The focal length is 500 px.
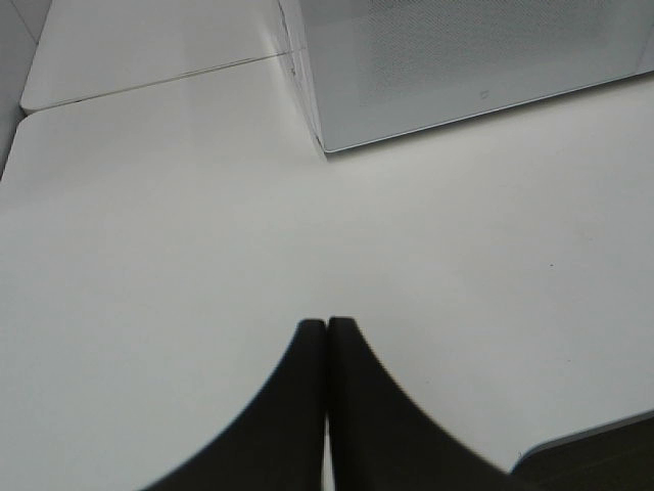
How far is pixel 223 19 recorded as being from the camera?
2.543ft

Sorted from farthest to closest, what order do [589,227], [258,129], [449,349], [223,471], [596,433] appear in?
1. [258,129]
2. [589,227]
3. [449,349]
4. [596,433]
5. [223,471]

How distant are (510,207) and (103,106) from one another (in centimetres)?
52.2

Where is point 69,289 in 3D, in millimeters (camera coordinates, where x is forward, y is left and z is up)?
(464, 233, -61)

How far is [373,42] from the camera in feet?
1.393

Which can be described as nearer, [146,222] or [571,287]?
[571,287]

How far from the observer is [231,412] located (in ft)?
1.196

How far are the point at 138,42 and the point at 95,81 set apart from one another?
101 millimetres

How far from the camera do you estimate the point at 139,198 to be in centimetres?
53.7

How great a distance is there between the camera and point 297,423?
7.4 centimetres

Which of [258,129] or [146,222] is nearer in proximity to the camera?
[146,222]

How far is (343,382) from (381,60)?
1.294ft

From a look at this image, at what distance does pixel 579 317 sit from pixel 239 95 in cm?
46.3

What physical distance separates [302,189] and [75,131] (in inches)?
12.84

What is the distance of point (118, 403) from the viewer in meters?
0.381

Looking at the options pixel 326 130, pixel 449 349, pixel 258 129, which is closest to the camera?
pixel 449 349

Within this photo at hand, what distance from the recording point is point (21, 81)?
0.716 meters

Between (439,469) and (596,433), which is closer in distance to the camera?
(439,469)

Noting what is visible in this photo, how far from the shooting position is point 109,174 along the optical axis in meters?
0.571

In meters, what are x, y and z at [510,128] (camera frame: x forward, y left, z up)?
(0.535, -0.195, 0.100)

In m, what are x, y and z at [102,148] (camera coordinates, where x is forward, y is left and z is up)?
(0.606, 0.265, 0.089)

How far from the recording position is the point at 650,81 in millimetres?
557

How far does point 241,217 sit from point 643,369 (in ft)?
1.158
